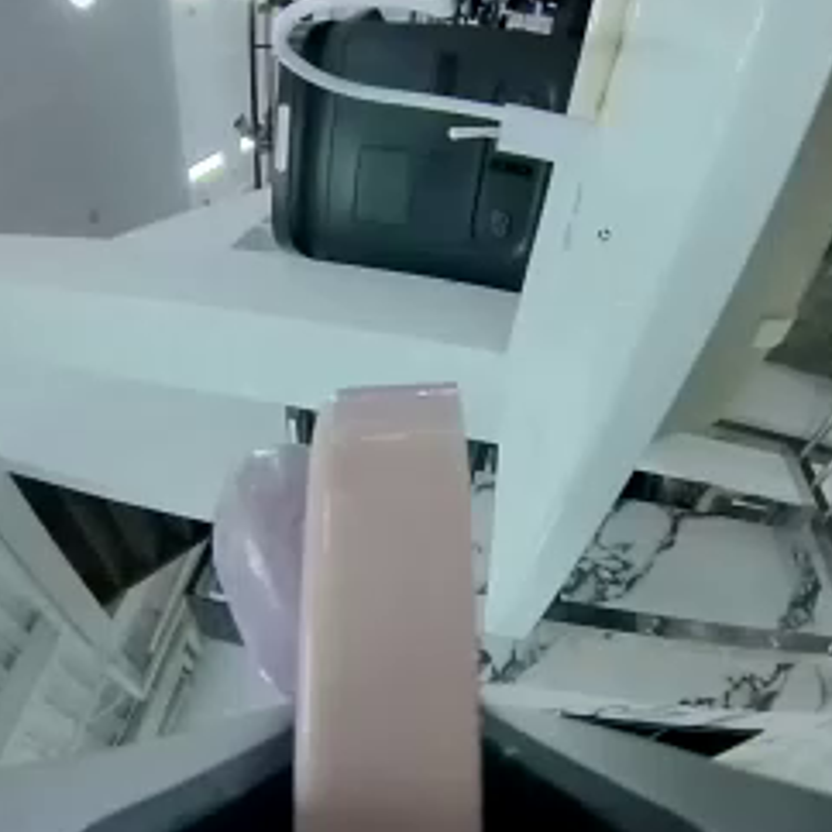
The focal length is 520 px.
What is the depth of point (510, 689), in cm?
79.3
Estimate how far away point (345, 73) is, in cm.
88.9
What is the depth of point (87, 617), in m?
2.776
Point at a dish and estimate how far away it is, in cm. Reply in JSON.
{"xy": [386, 613], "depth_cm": 8.5}
